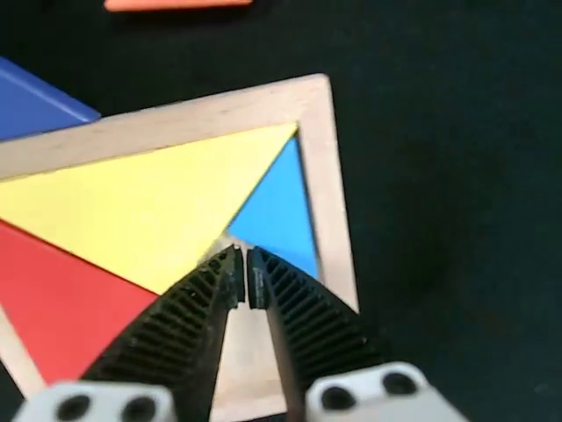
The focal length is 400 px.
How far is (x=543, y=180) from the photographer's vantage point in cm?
14.7

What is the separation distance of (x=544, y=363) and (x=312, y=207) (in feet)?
0.472

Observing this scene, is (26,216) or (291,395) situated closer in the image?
(291,395)

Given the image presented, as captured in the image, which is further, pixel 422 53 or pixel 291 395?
pixel 422 53

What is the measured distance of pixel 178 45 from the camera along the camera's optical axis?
0.113 meters

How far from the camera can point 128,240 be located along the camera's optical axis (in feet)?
0.419

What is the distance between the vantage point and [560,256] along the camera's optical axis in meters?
0.161

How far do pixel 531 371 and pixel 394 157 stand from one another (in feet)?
0.432

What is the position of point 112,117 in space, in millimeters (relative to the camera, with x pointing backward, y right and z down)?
(-115, -47, -25)

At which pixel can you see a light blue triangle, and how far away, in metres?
(280,211), 0.132 metres

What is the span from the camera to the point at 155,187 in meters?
0.123

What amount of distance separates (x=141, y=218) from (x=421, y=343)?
0.408 ft

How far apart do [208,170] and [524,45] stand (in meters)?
0.108

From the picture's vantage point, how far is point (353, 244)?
0.146 meters

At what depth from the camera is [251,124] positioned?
119 millimetres

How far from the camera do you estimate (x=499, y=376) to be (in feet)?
0.601

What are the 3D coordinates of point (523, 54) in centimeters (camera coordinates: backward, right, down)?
(-12.8, 8.0, -4.8)
